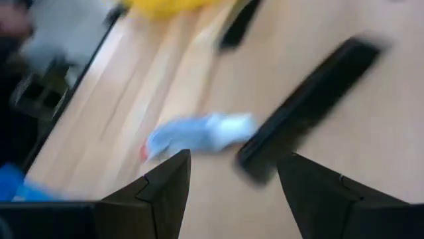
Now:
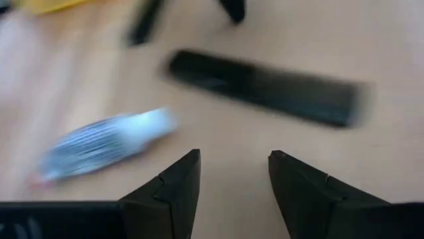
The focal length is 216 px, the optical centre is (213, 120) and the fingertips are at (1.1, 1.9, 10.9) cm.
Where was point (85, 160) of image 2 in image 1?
[181, 146]
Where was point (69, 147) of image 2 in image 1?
[171, 134]
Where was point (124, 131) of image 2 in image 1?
[217, 129]
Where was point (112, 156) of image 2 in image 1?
[204, 147]
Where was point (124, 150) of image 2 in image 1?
[214, 144]
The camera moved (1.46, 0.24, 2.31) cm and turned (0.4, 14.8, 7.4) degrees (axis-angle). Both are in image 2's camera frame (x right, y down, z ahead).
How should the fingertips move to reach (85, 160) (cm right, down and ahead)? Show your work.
Same point in image 1: (181, 146)
Lens distortion: small
Without the rotation = (181, 146) rotated by (-0.4, -14.8, -7.4) degrees = (125, 158)
Shift in x = 125 − 85 = 40 px
Pixels from centre = 125 − 213 = -88 px
Depth = (focal length × move right − pixels from centre × move ahead) / shift = (216 × 1.46 − (-88) × 2.31) / 40 = (315.36 − (-203.28)) / 40 = 518.64 / 40 = 13.0 cm
Right of the camera = (x − centre x) × depth / focal length = (85 − 213) × 13.0 / 216 = -7.7 cm
Down from the camera = (y − centre y) × depth / focal length = (160 − 120) × 13.0 / 216 = 2.4 cm
Offset = (right, down, depth) − fingertips = (-7.7, 2.4, 13.0) − (1.1, 1.9, 10.9) = (-8.8, 0.5, 2.1) cm
Between the fingers? no
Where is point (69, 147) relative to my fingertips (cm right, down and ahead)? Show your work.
Same point in image 1: (171, 134)
Lens distortion: small
Without the rotation = (171, 134) rotated by (-0.4, -14.8, -7.4) degrees = (111, 146)
Shift in x = 111 − 69 = 42 px
Pixels from centre = 111 − 213 = -102 px
Depth = (focal length × move right − pixels from centre × move ahead) / shift = (216 × 1.46 − (-102) × 2.31) / 42 = (315.36 − (-235.62)) / 42 = 550.98 / 42 = 13.1 cm
Right of the camera ≈ -8.9 cm
Down from the camera ≈ 1.6 cm
Offset = (right, down, depth) − fingertips = (-8.9, 1.6, 13.1) − (1.1, 1.9, 10.9) = (-10.0, -0.3, 2.2) cm
Between the fingers? no
